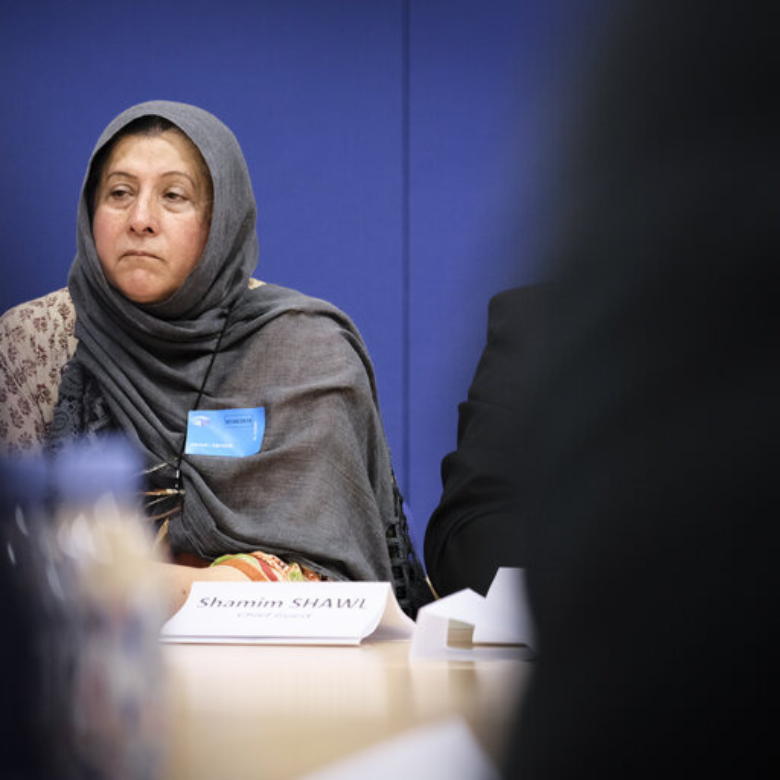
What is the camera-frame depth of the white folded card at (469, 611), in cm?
431.2
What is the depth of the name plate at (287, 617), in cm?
451.5
